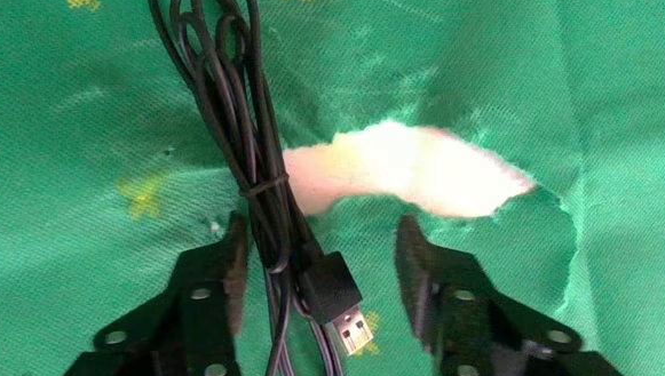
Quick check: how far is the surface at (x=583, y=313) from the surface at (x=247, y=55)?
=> 15.9 centimeters
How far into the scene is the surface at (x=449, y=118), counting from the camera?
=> 18.0 centimeters
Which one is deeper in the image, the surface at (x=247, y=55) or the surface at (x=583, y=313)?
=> the surface at (x=583, y=313)
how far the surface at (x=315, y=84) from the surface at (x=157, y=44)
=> 5.2 centimeters
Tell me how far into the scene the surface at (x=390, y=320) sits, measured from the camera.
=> 17.9 centimeters
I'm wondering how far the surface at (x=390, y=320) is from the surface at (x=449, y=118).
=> 7.5 centimeters
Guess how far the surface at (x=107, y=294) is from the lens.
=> 15.5 centimeters
